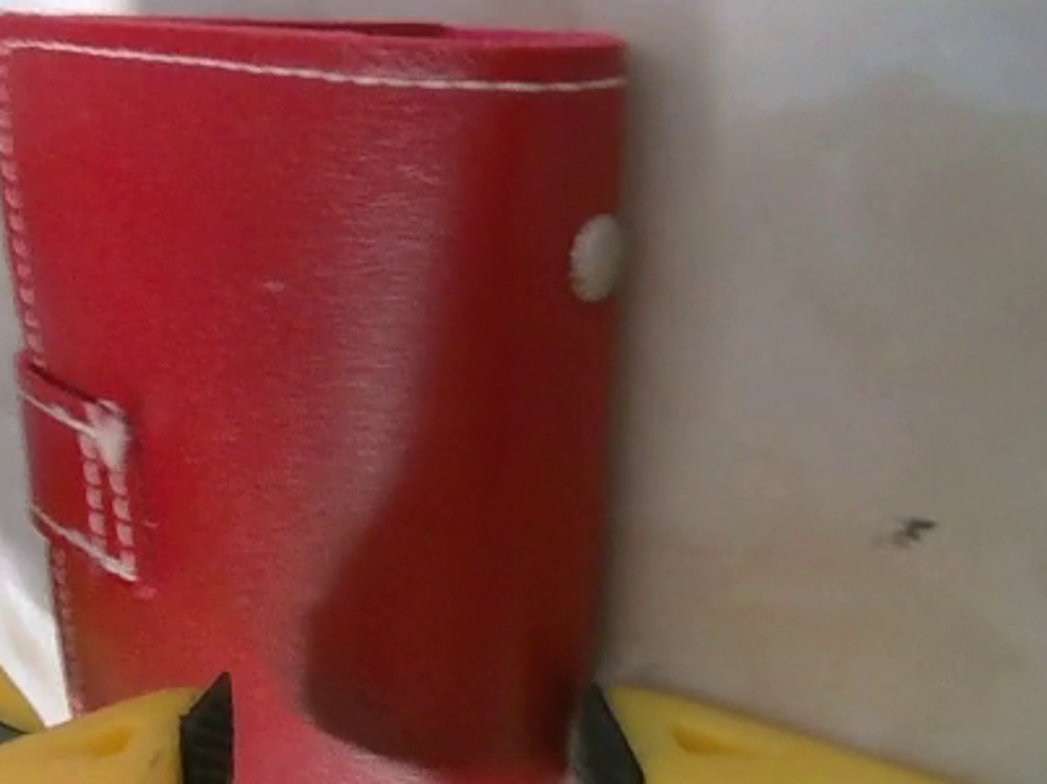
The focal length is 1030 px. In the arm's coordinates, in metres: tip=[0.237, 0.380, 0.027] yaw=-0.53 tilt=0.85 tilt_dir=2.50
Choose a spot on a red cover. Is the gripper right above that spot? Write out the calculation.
Red cover: at (313, 248)
Where the gripper would land: (405, 736)
Offset right in the picture ≈ -0.009 m
Offset up in the picture ≈ 0.045 m
Picture right, in the arm's axes = (cos(yaw), sin(yaw)) = (cos(-0.53), sin(-0.53)) = (0.863, -0.506)
Picture up, in the arm's axes = (-sin(yaw), cos(yaw)) = (0.506, 0.863)
Move = offset right × picture right + offset up × picture up = -0.009 × (0.863, -0.506) + 0.045 × (0.506, 0.863) = (0.015, 0.043) m
New position = tip + move = (0.237, 0.380) + (0.015, 0.043) = (0.252, 0.423) m
Distance to move = √(0.015² + 0.043²) = 0.046 m
Lined up (within 0.02 m)? 0.046 ≥ 0.02, so no
